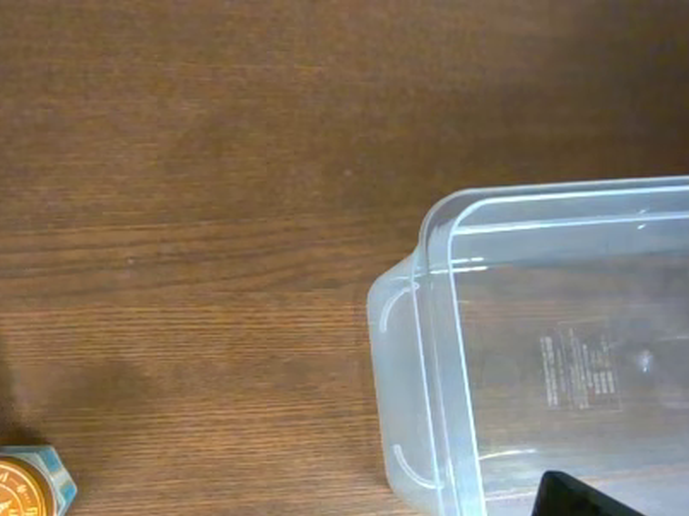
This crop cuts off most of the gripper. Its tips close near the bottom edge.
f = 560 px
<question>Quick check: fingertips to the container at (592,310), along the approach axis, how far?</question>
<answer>194 millimeters.</answer>
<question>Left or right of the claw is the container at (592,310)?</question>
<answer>Right.</answer>
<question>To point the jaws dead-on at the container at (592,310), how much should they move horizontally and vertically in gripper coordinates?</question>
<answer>Right by 173 millimeters / down by 58 millimeters.</answer>
